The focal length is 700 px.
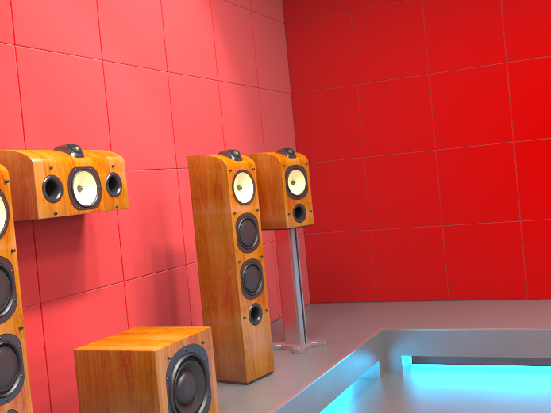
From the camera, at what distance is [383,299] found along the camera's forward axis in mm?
4790

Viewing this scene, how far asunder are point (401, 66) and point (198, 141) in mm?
1575

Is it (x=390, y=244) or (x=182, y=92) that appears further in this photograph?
(x=390, y=244)

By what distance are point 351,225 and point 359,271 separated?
0.32 meters

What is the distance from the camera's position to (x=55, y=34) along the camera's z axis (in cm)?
295

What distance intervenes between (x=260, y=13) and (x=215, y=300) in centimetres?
222

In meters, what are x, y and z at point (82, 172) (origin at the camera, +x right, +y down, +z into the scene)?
(-0.73, -0.13, 2.70)

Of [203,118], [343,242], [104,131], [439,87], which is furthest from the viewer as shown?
[343,242]

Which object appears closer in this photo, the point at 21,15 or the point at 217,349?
the point at 21,15

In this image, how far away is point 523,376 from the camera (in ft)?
11.9

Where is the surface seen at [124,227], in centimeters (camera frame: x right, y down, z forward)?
(-69, 9, 326)

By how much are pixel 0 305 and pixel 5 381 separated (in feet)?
0.66

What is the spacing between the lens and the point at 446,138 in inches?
178

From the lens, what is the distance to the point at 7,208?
6.48ft

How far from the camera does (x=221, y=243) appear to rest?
124 inches

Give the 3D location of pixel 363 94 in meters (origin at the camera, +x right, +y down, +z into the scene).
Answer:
(0.60, -0.76, 4.75)

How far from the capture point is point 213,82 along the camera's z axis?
159 inches

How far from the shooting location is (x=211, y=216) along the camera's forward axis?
318cm

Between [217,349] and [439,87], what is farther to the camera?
[439,87]

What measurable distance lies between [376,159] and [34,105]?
252 cm

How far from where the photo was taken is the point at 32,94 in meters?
2.81

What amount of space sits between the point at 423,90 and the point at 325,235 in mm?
1215

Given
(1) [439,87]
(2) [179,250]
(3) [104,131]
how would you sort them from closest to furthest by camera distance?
(3) [104,131] → (2) [179,250] → (1) [439,87]
